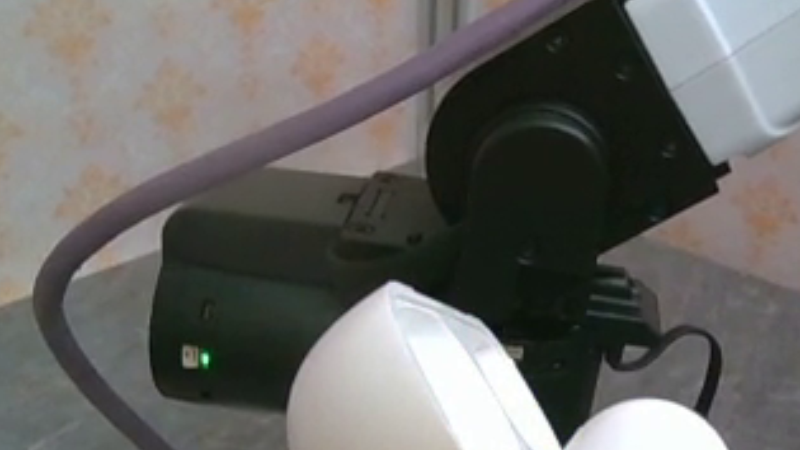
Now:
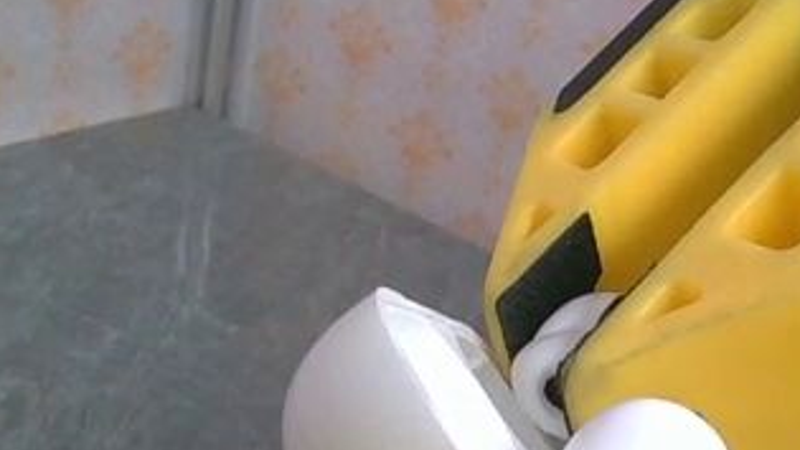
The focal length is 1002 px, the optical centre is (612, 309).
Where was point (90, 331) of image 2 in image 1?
hidden
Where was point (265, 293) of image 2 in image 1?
hidden
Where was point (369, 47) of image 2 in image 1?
hidden
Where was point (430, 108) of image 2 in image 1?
hidden
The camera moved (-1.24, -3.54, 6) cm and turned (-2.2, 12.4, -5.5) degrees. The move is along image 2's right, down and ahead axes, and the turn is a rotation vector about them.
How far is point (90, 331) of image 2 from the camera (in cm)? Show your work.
Match in image 1: hidden, so can't triangulate
Estimated depth ≈ 53.3 cm
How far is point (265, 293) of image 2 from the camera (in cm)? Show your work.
Match in image 1: hidden, so can't triangulate
Estimated depth ≈ 61.5 cm
